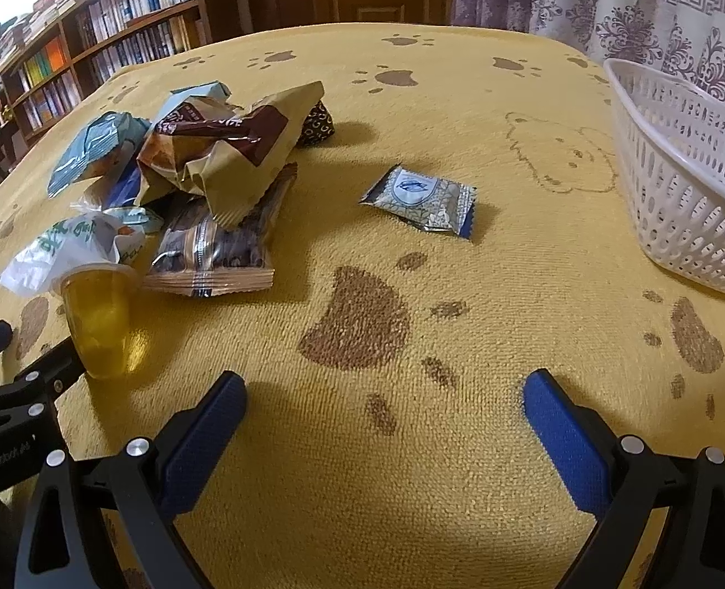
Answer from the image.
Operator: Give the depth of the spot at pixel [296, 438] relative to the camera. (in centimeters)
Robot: approximately 10.5 cm
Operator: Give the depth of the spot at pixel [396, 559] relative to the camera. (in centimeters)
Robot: approximately 8.0 cm
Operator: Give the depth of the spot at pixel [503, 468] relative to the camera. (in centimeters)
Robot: approximately 9.3 cm
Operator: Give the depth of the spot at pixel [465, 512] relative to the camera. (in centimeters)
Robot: approximately 8.7 cm
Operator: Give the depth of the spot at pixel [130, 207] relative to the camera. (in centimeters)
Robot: approximately 15.5 cm
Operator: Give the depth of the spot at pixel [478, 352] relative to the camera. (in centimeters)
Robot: approximately 11.7 cm
